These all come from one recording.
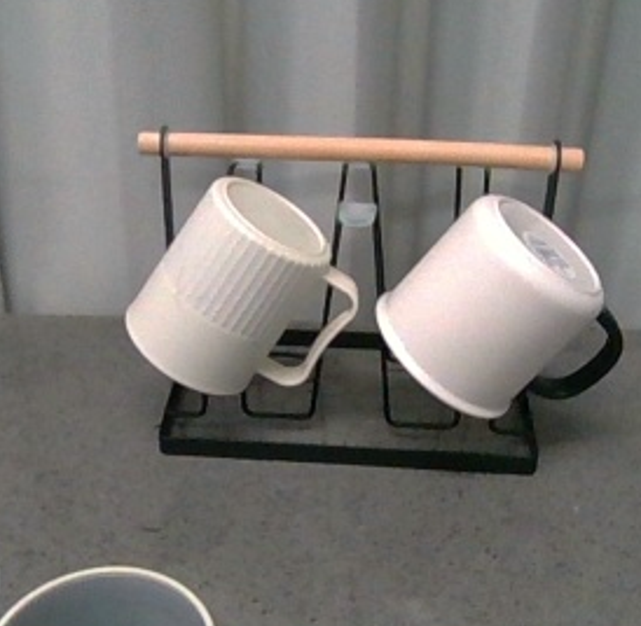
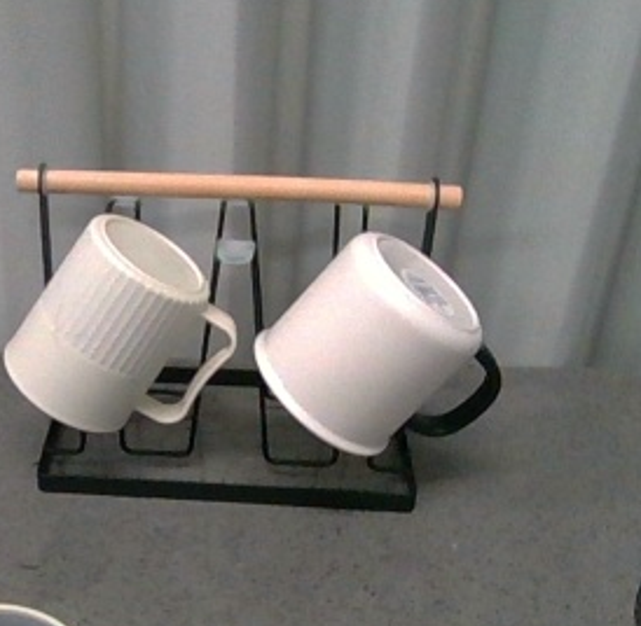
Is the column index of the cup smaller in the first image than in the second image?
No
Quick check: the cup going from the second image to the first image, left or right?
Right
